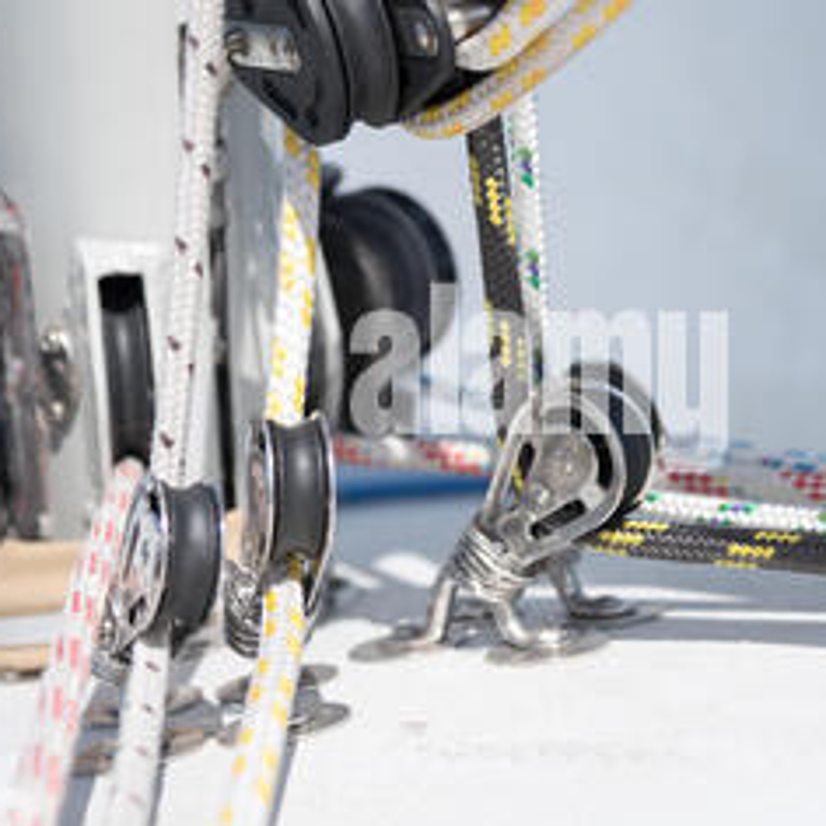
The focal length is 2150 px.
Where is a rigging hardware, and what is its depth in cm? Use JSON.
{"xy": [540, 516], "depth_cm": 54.3}
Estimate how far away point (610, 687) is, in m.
0.54
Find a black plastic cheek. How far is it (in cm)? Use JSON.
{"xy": [313, 43], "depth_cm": 49.4}
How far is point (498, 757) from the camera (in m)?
0.50
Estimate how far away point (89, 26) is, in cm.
55.9
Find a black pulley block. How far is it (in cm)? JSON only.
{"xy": [348, 26], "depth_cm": 49.3}
